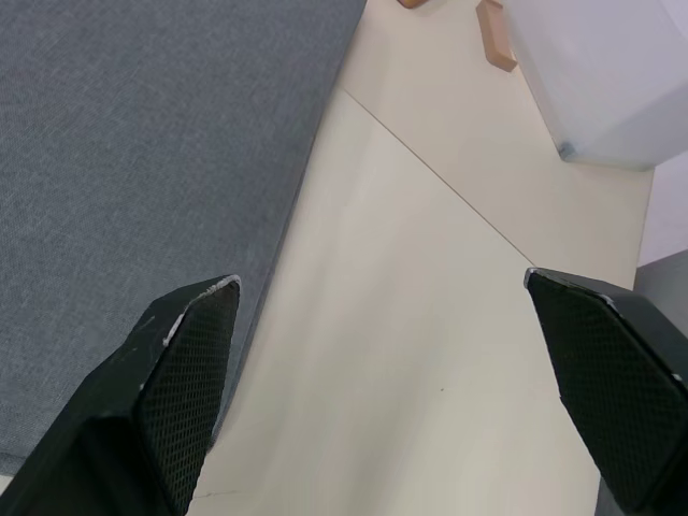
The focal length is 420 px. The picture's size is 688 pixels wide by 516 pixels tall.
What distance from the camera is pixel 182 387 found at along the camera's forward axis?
0.225 ft

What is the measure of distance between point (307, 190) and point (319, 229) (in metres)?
0.025

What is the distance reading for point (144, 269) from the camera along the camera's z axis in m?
0.169

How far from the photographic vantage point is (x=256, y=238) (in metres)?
0.202

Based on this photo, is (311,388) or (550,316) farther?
(311,388)

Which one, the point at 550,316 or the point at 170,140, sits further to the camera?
the point at 170,140

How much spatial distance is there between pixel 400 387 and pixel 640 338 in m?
0.177

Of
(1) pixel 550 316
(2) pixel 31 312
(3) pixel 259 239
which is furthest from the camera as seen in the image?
(3) pixel 259 239

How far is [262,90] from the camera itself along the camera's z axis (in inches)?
8.78

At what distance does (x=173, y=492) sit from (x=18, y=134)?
159 mm

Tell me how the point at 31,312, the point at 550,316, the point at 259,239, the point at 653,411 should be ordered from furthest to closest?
the point at 259,239 → the point at 31,312 → the point at 550,316 → the point at 653,411

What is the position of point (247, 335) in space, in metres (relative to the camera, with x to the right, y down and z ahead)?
(-0.044, 0.037, 0.191)

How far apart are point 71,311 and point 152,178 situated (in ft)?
0.208

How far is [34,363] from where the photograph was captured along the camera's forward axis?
0.471 ft

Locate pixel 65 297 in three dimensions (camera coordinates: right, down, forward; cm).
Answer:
(-10.3, 1.6, 15.3)

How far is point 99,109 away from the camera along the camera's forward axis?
0.181 metres

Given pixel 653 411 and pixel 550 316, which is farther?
pixel 550 316

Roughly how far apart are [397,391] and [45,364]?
16.1 centimetres

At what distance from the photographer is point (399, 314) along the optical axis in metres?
0.246

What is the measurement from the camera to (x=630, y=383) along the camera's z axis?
66 mm

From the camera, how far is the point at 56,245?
158 mm

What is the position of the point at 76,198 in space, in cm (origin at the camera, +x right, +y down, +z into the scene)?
(-10.7, -2.2, 16.6)
